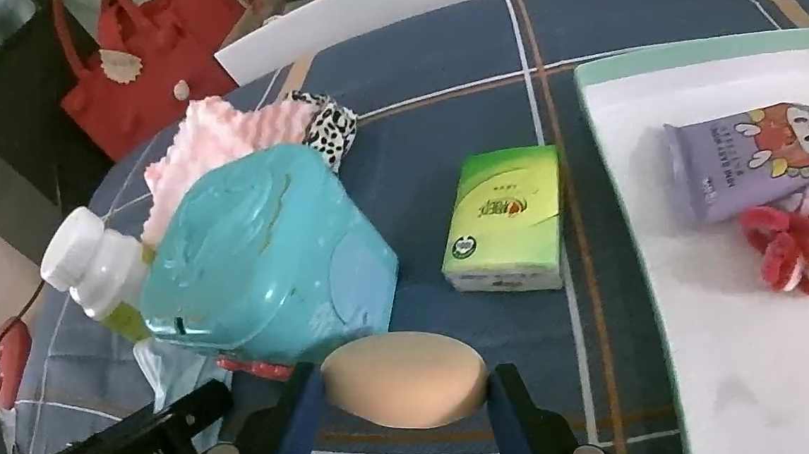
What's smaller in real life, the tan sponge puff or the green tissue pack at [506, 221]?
The tan sponge puff
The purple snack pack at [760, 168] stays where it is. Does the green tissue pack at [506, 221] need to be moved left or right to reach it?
Right
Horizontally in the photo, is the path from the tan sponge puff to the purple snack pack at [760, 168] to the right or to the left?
Right
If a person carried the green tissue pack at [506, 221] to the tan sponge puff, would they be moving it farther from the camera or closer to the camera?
Closer
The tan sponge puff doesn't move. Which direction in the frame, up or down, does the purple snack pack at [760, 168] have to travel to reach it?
Down
